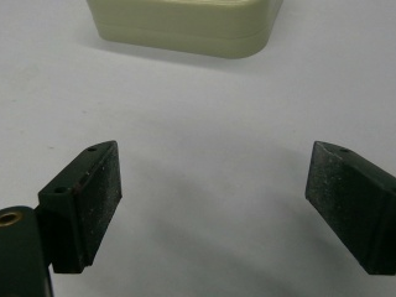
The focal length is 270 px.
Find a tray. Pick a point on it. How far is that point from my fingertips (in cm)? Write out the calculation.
Where the fingertips would meet: at (212, 164), depth ≈ 11.2 cm
Tray: at (190, 27), depth ≈ 15.5 cm
Forward = object depth − fingertip depth = 15.5 − 11.2 = 4.3 cm
Right of the fingertips ≈ -1.0 cm
Down from the fingertips ≈ -7.6 cm
Distance = √(forward² + right² + down²) = √(4.3² + (-1.0)² + (-7.6)²) = 8.8 cm
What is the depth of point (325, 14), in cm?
17.4
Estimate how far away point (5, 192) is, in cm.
13.5
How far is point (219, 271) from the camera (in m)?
0.103
